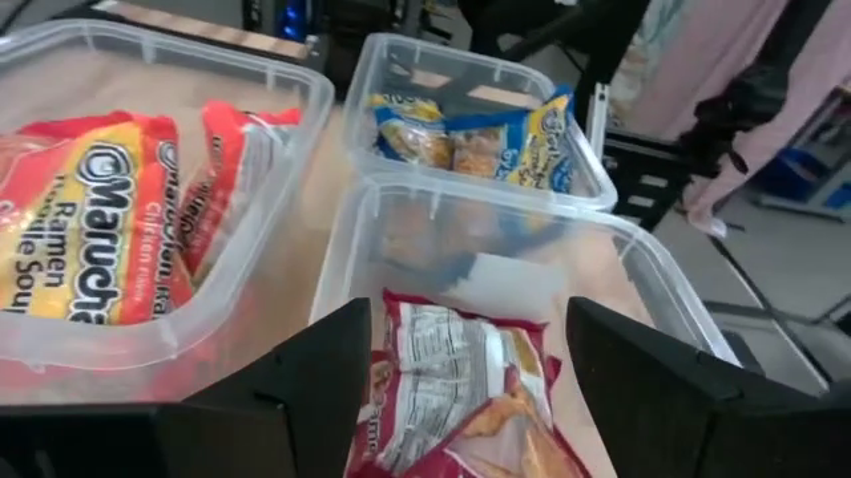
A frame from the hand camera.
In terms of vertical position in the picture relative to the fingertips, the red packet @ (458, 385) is further down.
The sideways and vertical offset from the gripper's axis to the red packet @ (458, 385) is 0.006 meters to the right and 0.107 meters down.
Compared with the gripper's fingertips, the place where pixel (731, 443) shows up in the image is lower.
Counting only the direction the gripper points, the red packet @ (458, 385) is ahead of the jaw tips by 0.109 meters.
